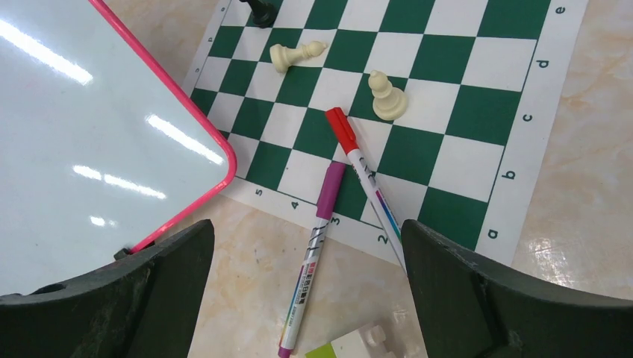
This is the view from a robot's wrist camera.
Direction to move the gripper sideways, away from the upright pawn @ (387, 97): left.
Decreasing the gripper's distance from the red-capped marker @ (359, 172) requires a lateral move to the right.
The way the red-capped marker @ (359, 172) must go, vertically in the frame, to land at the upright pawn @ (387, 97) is up.
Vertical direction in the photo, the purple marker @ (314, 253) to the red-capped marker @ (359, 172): up.
